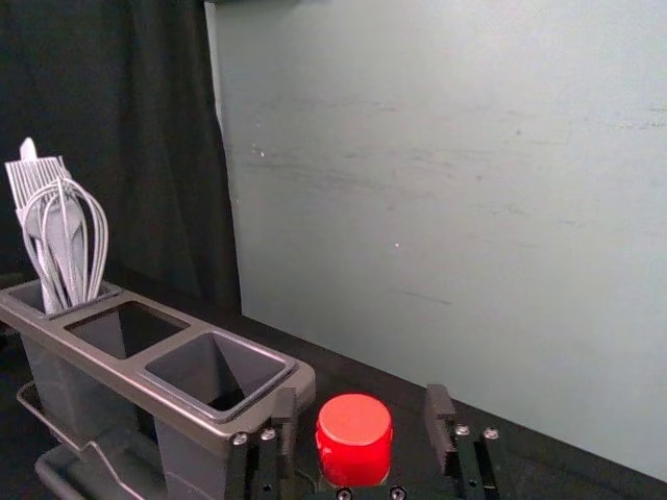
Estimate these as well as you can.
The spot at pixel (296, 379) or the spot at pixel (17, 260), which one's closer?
the spot at pixel (296, 379)
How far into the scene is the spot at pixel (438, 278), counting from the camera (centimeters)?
72.8 centimeters
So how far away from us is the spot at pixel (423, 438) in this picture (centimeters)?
38.0 centimeters
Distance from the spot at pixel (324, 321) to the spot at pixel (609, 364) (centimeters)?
52.8 centimeters
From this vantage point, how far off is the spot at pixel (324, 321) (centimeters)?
91.3 centimeters
